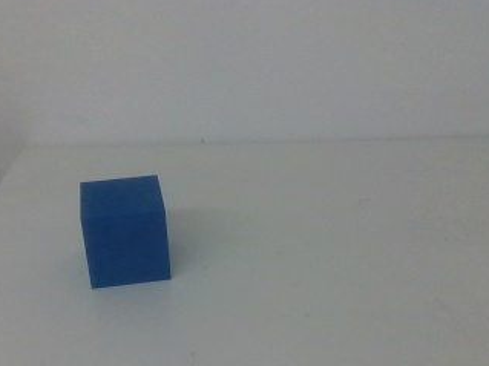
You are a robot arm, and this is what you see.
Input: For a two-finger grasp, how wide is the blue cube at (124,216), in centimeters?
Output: 5.2cm.
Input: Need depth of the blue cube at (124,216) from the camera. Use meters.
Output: 0.421m.
